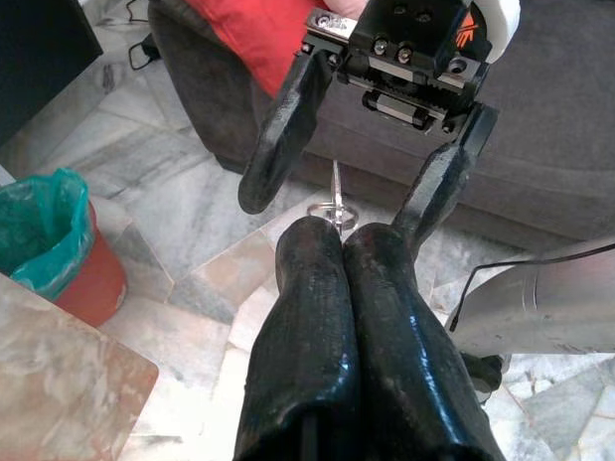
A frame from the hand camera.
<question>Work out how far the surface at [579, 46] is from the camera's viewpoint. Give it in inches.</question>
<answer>26.1 in</answer>
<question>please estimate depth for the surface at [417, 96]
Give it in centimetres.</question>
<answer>16.6 cm</answer>
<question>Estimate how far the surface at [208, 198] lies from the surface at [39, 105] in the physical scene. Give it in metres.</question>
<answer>0.439 m</answer>
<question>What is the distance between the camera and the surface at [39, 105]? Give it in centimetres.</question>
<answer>92.4 cm</answer>
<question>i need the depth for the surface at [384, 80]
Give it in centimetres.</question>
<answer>16.9 cm</answer>
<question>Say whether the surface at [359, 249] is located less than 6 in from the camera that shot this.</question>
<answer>yep</answer>
